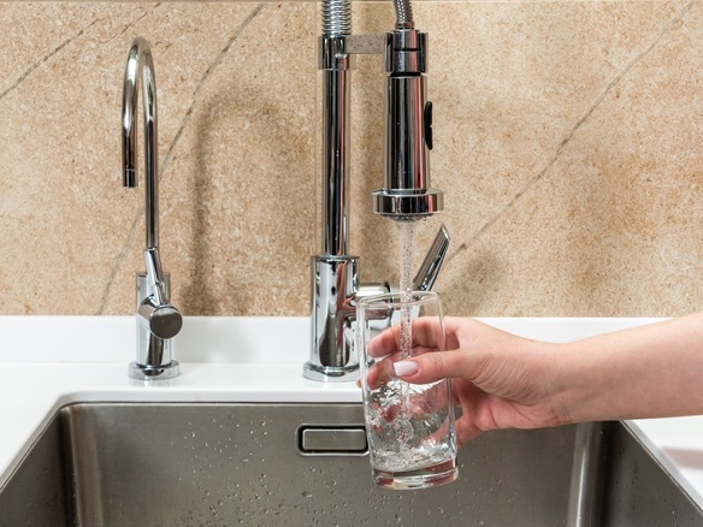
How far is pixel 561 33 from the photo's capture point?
103 centimetres

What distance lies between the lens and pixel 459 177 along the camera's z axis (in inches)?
41.4

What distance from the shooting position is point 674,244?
1.07m

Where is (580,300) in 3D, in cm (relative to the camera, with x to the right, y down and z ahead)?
(25, 4, 108)

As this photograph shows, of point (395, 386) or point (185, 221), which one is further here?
point (185, 221)

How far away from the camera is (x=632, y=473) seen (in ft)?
2.88

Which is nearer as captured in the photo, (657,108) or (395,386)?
(395,386)

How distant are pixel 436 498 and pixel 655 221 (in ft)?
1.26

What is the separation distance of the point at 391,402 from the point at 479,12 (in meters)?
0.47

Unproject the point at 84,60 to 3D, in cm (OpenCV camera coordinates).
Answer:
(-28, -21, 101)

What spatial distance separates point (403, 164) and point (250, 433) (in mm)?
314

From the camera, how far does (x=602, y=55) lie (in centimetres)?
103

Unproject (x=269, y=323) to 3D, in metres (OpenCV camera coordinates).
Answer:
(-0.09, 0.06, 1.07)

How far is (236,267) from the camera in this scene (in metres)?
1.06

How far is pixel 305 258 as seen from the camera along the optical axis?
1.06 metres

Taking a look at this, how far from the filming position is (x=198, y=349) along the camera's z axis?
1.08m

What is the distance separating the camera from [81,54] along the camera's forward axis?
1.01 metres

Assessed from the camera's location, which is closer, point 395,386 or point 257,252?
point 395,386

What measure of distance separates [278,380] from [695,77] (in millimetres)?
540

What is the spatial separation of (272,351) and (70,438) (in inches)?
9.3

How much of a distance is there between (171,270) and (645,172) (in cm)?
52
